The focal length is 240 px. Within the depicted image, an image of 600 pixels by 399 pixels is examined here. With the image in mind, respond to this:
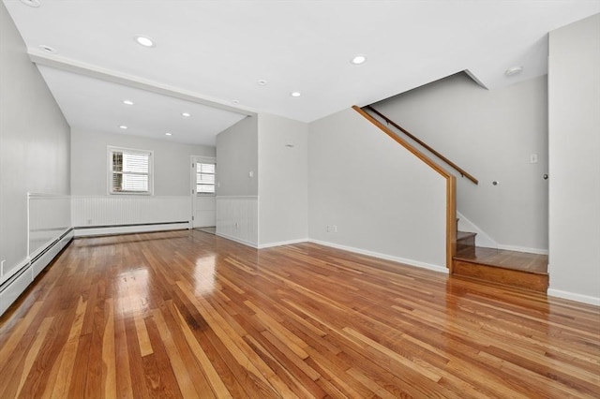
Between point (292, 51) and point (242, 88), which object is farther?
point (242, 88)

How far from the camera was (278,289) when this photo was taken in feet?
8.13

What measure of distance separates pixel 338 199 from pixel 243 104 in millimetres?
2379

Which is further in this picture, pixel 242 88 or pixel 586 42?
pixel 242 88

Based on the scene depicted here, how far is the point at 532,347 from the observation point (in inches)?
59.7

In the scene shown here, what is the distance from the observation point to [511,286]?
8.43 ft

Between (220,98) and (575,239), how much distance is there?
4.66 m

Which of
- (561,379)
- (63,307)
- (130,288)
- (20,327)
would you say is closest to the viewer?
(561,379)

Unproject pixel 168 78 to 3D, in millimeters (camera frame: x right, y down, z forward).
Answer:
(-1765, -1627, 3236)

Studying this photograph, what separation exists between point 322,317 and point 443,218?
2151mm

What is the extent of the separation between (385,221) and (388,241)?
0.30 metres

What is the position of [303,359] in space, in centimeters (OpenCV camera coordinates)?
(2, 93, 141)

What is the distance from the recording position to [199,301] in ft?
7.18

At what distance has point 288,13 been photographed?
209 centimetres

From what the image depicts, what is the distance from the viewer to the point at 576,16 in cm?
216

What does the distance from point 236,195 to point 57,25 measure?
137 inches

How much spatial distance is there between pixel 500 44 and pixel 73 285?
5196 mm

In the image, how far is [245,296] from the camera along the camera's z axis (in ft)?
7.54

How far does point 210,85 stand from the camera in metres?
3.47

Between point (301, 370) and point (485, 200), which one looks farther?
point (485, 200)

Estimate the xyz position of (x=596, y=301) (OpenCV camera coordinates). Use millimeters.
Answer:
(2603, 892, 2119)

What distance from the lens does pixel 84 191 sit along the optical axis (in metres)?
5.91

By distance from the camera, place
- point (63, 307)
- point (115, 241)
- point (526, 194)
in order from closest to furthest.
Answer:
point (63, 307) → point (526, 194) → point (115, 241)
